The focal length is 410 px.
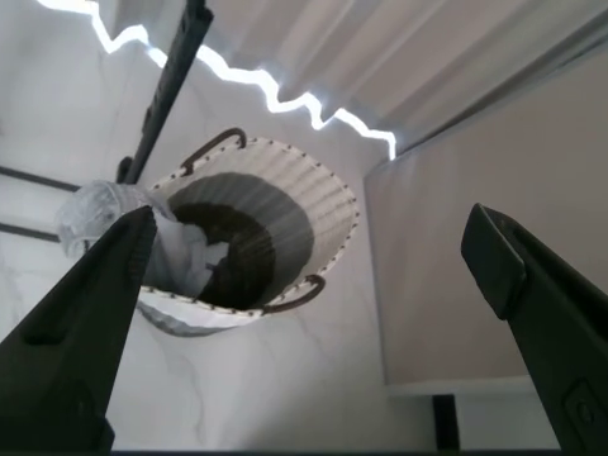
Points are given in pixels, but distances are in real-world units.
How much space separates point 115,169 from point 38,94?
0.947 feet

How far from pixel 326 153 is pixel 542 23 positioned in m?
0.781

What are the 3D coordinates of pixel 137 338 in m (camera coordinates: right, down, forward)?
(-0.421, 0.280, 1.015)

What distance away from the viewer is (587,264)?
39.89 inches

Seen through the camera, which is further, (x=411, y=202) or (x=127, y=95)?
(x=411, y=202)

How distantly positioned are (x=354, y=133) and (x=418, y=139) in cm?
25.8

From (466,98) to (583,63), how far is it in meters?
0.403

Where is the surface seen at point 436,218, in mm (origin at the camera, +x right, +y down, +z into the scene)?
(434, -32, 1386)

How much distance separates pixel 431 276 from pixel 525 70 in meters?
0.730

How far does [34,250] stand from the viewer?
950 mm

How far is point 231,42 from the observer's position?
4.515 ft

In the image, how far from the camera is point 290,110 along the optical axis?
156.8cm

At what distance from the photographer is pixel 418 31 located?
128.8 centimetres

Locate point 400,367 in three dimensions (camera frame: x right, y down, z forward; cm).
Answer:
(30.9, 45.0, 134.4)

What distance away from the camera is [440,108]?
5.193 feet

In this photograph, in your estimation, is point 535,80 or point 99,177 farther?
point 535,80

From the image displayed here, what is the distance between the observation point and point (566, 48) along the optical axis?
126.7 centimetres

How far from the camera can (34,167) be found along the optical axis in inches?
39.52

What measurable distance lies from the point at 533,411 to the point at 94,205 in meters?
1.202

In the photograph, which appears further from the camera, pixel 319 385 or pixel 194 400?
pixel 319 385

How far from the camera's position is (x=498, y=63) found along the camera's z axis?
1382 millimetres
